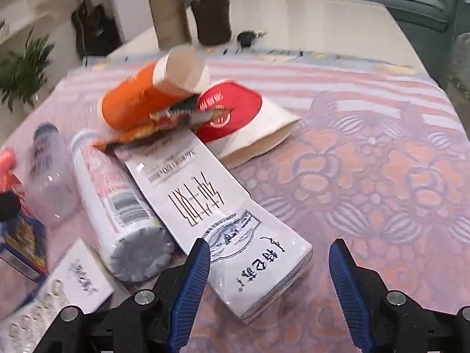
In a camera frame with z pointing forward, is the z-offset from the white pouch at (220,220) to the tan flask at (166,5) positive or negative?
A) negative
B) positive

B

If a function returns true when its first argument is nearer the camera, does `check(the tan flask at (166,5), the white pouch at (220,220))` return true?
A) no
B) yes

A

